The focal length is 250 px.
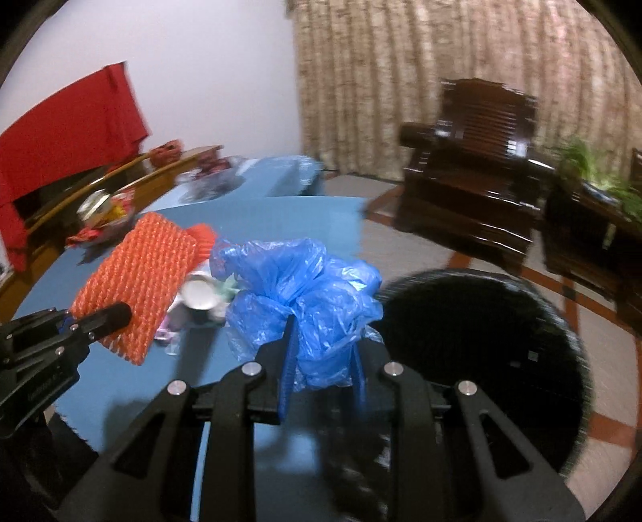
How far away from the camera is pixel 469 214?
1055 mm

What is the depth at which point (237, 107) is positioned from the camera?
1.78 meters

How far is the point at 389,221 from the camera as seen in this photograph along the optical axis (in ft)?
4.95

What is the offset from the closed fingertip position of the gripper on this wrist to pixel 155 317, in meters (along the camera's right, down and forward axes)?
(-0.122, 0.003, 0.017)

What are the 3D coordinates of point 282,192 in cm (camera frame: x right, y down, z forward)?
(-13.7, -24.4, 82.4)

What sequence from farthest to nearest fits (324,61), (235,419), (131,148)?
(324,61) → (131,148) → (235,419)

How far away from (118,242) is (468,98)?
80.79 inches

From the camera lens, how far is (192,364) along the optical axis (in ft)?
0.88

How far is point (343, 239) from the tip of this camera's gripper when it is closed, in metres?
0.35

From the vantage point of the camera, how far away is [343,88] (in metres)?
1.89

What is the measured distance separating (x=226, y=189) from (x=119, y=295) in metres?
0.73

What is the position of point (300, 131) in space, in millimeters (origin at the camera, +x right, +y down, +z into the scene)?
(-234, -1460, 2441)

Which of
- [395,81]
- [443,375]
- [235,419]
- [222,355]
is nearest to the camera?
[235,419]

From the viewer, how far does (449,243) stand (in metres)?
1.25

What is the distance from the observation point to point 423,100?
1.53 metres

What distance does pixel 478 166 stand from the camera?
130.8cm

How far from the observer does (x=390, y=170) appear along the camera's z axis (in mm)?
2105

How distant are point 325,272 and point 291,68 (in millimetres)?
2776

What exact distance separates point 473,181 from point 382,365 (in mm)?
1413

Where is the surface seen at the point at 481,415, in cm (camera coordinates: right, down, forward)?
(4.8, 4.5, 5.1)

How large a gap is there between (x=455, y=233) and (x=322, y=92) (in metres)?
1.91

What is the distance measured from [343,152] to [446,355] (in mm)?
2316

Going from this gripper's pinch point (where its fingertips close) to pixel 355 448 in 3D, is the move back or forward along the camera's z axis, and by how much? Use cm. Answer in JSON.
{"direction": "forward", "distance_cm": 4.0}

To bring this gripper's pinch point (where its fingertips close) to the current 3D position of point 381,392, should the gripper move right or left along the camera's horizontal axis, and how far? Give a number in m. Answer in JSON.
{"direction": "right", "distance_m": 0.018}

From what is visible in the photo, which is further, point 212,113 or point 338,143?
point 338,143

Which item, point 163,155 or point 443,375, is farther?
point 163,155

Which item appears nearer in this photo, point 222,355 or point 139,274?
point 139,274
